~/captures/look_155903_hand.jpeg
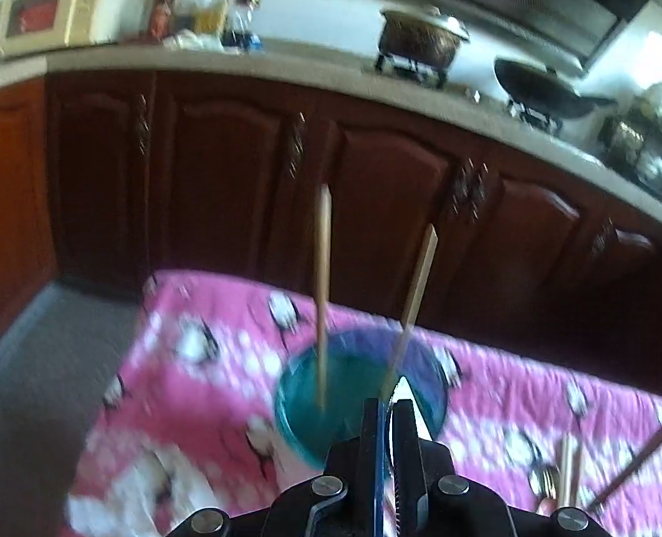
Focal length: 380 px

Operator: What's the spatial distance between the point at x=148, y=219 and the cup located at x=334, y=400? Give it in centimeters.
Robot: 88.8 cm.
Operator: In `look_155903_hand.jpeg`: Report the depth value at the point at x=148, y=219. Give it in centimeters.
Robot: 97.2 cm.
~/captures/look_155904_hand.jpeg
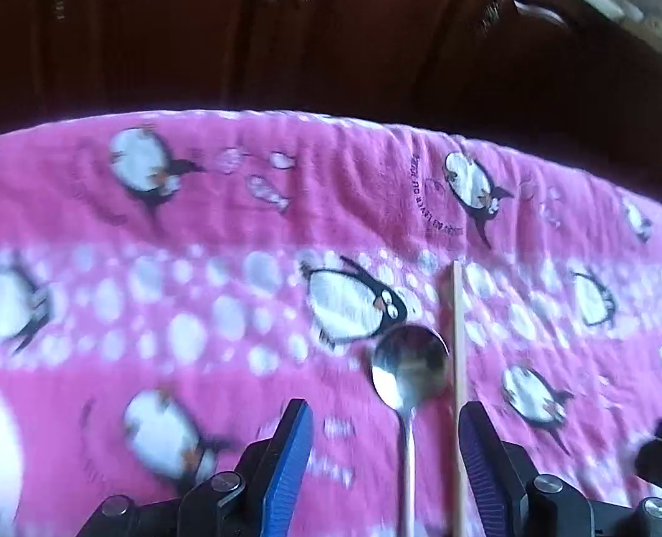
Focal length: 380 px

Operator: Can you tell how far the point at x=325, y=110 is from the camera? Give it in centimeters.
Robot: 79.8 cm.
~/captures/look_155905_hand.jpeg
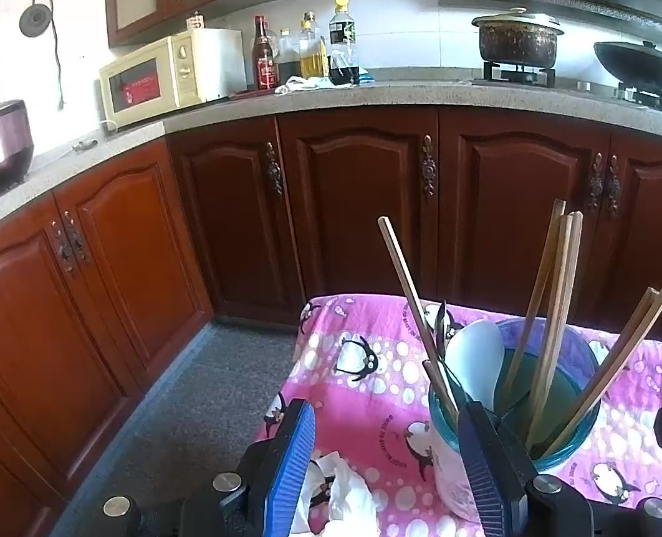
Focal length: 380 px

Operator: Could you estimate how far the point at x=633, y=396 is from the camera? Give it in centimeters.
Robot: 29.5 cm.
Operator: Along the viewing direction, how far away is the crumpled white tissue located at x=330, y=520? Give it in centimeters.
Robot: 24.4 cm.
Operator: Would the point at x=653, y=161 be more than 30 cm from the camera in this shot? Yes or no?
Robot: Yes.
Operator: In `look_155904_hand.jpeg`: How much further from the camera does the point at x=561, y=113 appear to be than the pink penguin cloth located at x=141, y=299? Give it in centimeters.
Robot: 68.4 cm.
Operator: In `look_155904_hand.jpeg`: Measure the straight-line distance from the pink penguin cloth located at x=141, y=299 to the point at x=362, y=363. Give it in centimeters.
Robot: 11.5 cm.
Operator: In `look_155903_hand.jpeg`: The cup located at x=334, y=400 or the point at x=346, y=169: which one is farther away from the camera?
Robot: The point at x=346, y=169.
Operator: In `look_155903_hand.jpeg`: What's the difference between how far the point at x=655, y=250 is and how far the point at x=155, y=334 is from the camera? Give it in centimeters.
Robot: 47.5 cm.
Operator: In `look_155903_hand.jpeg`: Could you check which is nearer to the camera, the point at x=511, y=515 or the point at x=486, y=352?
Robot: The point at x=511, y=515.
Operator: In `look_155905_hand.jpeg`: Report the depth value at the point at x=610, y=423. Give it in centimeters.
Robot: 29.2 cm.
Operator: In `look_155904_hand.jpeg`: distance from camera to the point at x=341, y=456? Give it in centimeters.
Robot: 15.1 cm.
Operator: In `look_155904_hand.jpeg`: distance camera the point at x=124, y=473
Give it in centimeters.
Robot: 12.7 cm.
